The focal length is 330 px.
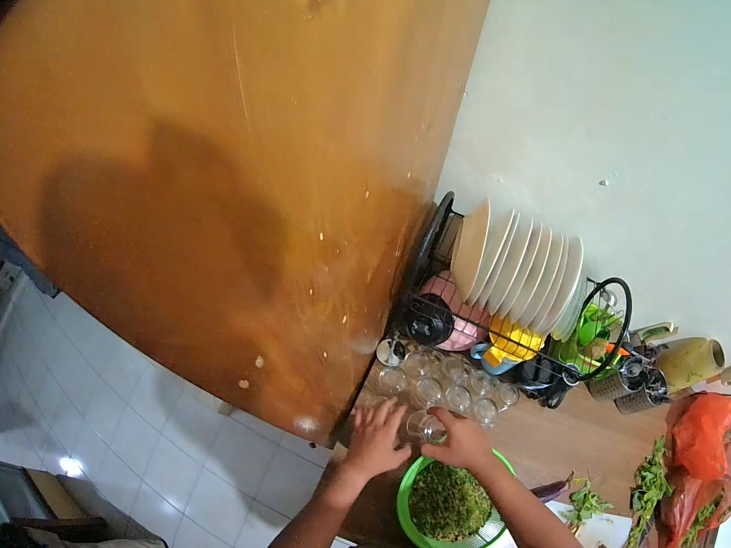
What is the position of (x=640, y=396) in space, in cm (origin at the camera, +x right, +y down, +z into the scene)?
(74.2, 32.1, 60.2)

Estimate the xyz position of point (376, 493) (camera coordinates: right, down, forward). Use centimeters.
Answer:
(1.4, 67.2, 83.7)

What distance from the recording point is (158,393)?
58.53 inches

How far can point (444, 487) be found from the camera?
22.89 inches

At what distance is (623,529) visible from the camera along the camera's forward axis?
472 mm

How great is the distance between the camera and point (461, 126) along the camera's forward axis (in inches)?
21.06

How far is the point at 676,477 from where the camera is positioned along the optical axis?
1.577 ft

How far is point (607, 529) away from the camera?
1.594ft

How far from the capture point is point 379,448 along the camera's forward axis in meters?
0.500

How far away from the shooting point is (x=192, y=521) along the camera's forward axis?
3.359ft

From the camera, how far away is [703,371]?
0.479 meters

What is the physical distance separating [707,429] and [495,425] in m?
0.803

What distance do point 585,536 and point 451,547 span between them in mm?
402

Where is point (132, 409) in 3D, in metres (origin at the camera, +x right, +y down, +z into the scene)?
(-1.310, 0.674, 1.319)
